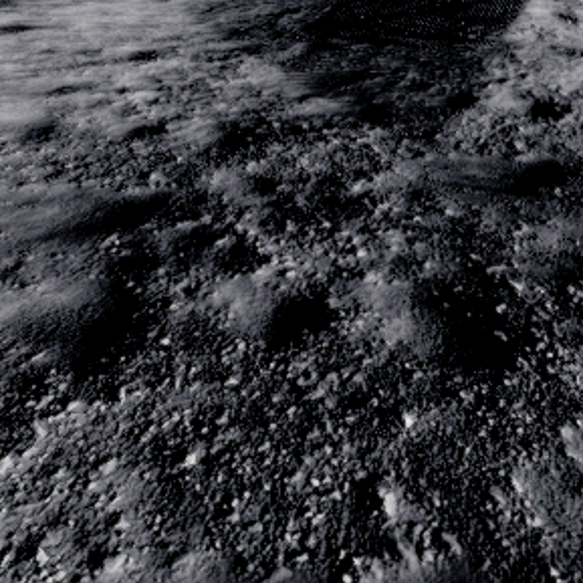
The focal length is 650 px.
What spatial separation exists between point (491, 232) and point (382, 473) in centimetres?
302

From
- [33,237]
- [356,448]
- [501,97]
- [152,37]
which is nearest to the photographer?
[356,448]

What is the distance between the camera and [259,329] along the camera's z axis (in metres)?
3.86

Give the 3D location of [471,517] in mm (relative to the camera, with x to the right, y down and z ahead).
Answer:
(712, 926, 2751)

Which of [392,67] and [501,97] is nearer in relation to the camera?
[501,97]

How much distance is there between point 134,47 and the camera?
1090 centimetres

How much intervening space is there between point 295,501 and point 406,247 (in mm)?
2774

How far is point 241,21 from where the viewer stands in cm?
1385

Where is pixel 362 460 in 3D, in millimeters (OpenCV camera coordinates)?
(302, 769, 2977)

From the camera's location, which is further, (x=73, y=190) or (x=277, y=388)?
(x=73, y=190)

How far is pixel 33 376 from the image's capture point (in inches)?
127

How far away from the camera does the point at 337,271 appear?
15.2 ft

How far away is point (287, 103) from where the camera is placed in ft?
28.6

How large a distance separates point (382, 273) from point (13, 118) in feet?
16.2

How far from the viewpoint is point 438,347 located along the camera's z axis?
387 centimetres

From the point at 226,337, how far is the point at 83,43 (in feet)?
29.3

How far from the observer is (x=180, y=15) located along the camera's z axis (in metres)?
14.2

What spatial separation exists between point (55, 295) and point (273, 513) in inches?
84.1

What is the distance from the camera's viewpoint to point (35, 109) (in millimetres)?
7454

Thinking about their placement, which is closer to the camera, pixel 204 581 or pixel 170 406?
pixel 204 581

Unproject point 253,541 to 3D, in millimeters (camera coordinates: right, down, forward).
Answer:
(-160, 984, 2510)

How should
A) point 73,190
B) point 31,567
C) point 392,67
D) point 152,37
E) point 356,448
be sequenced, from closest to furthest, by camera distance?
1. point 31,567
2. point 356,448
3. point 73,190
4. point 392,67
5. point 152,37

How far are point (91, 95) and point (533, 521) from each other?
7376 mm
